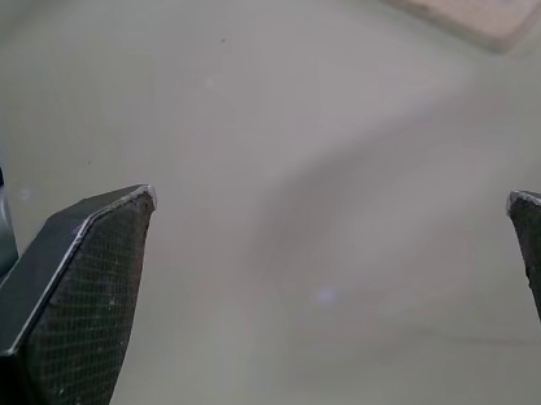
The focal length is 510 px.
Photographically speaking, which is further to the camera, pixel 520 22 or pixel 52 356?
pixel 520 22

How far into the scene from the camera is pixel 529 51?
15.7 cm

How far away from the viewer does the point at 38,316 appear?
60 mm

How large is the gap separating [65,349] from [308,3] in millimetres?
168

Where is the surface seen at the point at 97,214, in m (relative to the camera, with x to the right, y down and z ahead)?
(-0.026, 0.002, 0.078)

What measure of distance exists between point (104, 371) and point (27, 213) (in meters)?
0.140

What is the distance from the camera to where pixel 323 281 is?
152mm

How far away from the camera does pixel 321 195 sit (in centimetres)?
16.4

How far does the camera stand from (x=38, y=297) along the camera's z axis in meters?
0.062

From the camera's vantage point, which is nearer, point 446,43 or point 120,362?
point 120,362

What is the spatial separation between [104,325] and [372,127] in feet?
0.380

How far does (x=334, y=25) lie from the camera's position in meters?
0.188

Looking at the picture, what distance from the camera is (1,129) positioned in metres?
0.221

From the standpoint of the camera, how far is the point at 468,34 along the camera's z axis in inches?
6.55

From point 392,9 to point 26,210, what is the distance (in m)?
0.156

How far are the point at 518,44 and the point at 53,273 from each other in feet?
0.505

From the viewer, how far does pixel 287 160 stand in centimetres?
17.3

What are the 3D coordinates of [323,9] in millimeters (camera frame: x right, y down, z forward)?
(21, -74, 193)

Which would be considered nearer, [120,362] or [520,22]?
[120,362]

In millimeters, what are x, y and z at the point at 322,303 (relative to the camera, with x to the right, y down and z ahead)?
(15, 29, 149)

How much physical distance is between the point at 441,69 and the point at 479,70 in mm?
12
